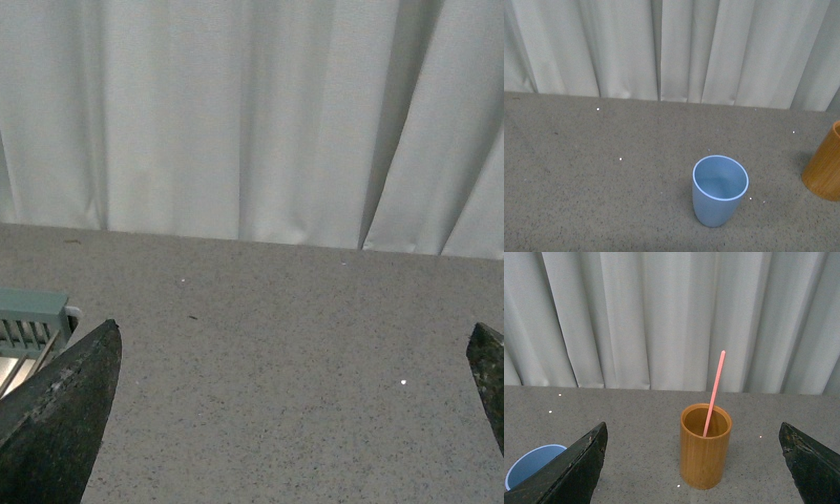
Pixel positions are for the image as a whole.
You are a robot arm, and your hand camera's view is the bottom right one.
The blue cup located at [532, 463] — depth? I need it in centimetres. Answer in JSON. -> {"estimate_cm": 31.0}
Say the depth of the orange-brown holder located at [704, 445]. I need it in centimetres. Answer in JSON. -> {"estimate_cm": 30.8}
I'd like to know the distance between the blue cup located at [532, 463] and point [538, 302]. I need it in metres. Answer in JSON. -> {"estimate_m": 0.399}
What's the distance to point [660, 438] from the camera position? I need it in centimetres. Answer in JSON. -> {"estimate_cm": 46.9}
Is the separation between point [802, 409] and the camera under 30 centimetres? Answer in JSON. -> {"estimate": false}
